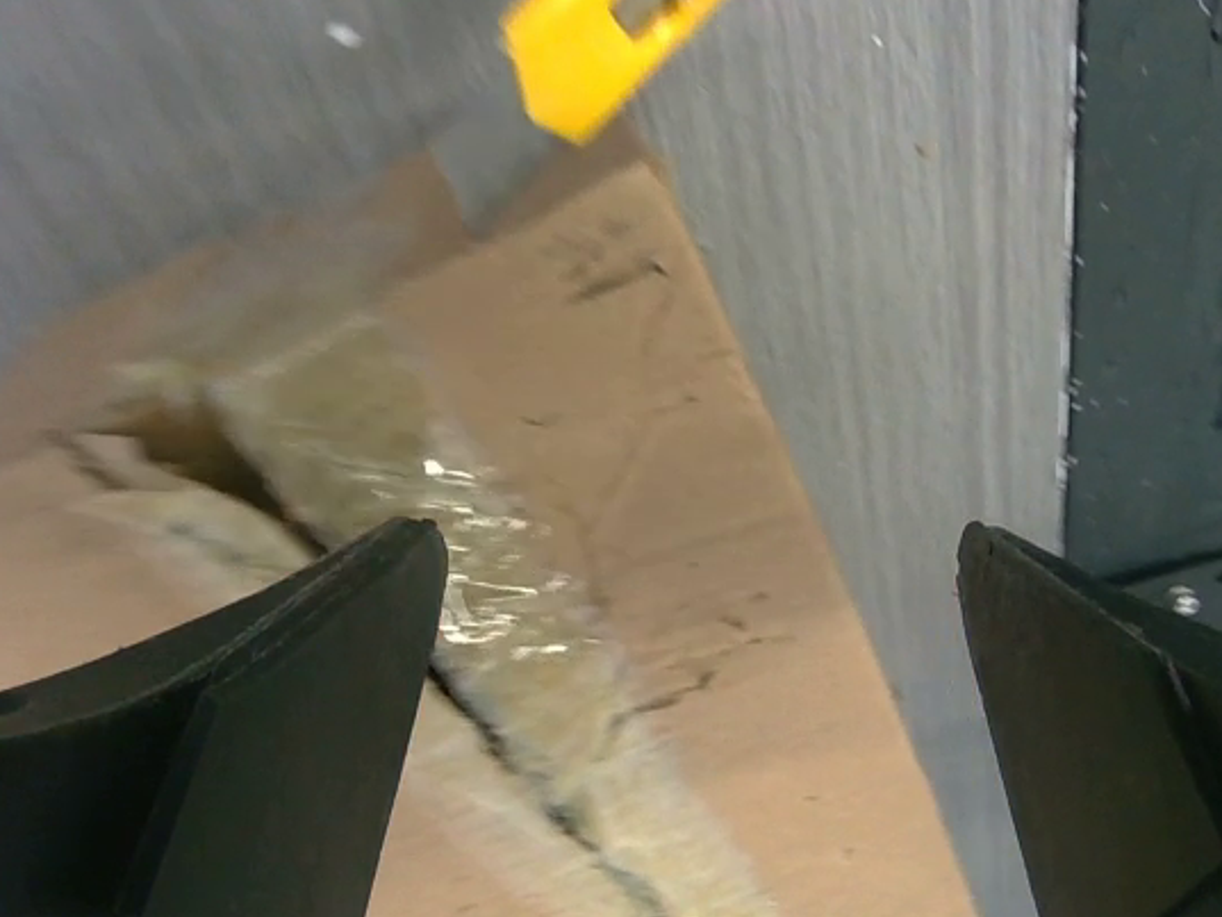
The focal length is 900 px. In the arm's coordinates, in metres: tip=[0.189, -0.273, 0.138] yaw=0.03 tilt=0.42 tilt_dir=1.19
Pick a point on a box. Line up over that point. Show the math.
Box: pixel (567, 340)
Going straight down, the gripper lands at: (677, 466)
Gap right in the picture ≈ -0.019 m
Gap up in the picture ≈ 0.029 m
Picture right, in the arm's axes = (cos(yaw), sin(yaw)) = (cos(0.03), sin(0.03)) = (1.000, 0.030)
Picture up, in the arm's axes = (-sin(yaw), cos(yaw)) = (-0.030, 1.000)
Move = gap right × picture right + gap up × picture up = -0.019 × (1.000, 0.030) + 0.029 × (-0.030, 1.000) = (-0.020, 0.028) m
Goal = tip + move = (0.189, -0.273) + (-0.020, 0.028) = (0.169, -0.245) m
Distance to move = √((-0.020)² + 0.028²) = 0.034 m
Already lined up (within 0.02 m)? 0.034 ≥ 0.02, so no
